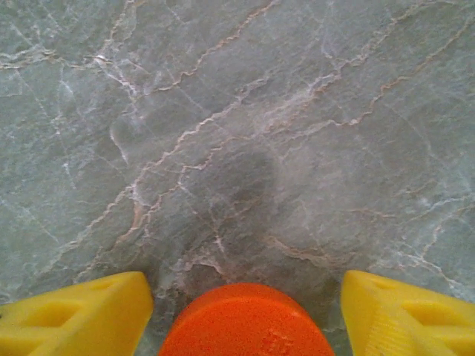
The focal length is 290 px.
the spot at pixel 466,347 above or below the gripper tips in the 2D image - below
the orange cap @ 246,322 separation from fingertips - 2.0cm
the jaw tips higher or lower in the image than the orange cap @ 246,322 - higher
